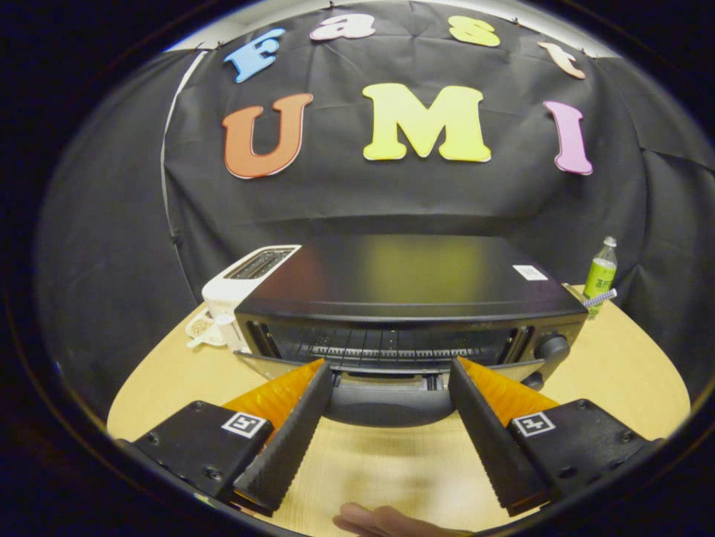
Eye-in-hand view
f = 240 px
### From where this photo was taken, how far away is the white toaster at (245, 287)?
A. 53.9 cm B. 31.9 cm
B

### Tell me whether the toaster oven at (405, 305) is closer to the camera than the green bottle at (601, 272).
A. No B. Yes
B

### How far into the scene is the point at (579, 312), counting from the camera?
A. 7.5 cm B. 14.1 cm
B

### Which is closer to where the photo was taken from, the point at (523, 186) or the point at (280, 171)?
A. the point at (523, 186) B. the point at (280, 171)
A

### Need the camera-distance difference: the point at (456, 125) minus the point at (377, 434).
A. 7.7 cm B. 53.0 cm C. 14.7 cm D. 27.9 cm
D

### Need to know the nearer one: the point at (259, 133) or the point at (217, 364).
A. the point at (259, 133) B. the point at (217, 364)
B

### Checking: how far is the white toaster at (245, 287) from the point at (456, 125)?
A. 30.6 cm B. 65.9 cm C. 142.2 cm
B

